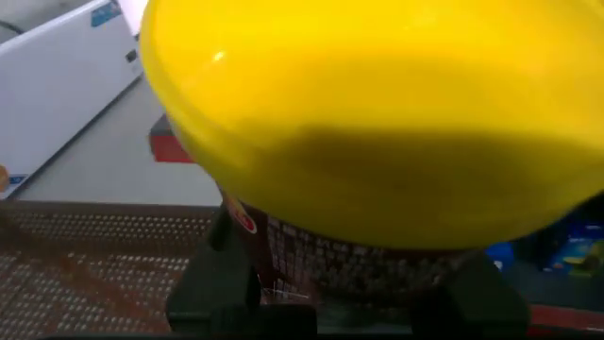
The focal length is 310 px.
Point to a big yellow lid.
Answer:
[377, 113]

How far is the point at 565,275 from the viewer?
730mm

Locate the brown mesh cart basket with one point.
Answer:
[84,255]

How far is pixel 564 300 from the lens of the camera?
69.6 centimetres

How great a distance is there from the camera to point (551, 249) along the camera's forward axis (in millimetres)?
722

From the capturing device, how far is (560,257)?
0.71 m

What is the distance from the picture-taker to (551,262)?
0.72m
